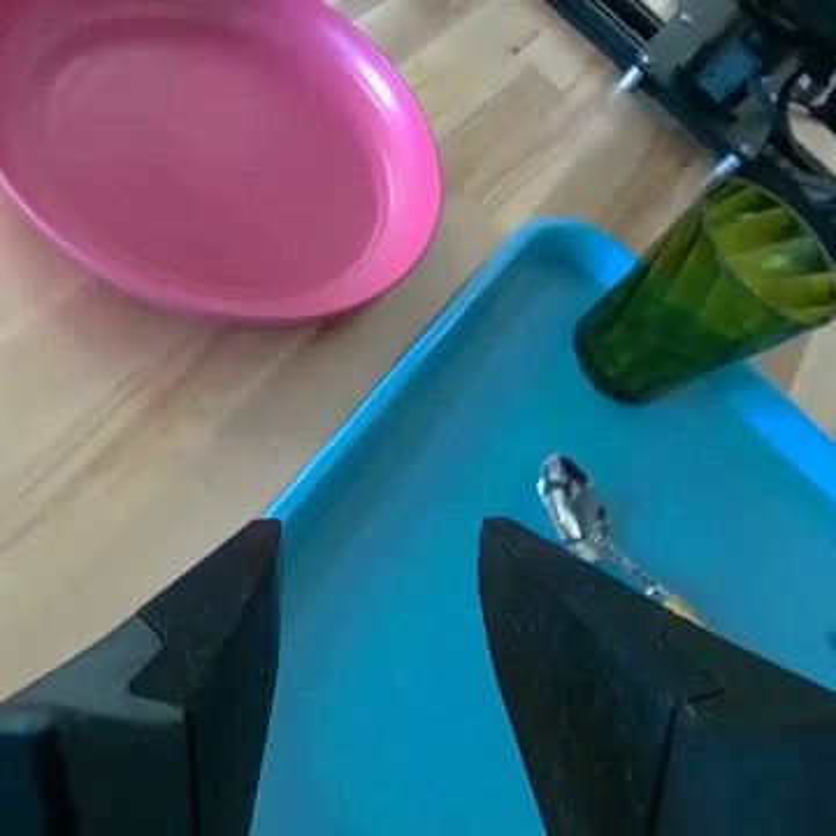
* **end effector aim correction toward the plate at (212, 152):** 71 mm left and 55 mm up.
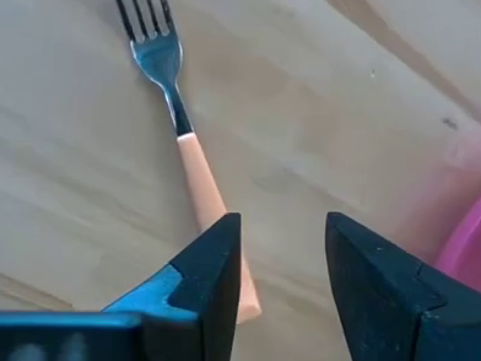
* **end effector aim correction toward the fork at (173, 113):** 51 mm left and 9 mm up.
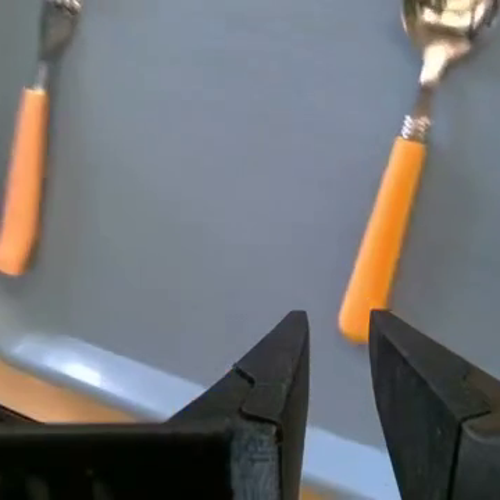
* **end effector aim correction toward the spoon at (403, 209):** 36 mm right and 1 mm up.
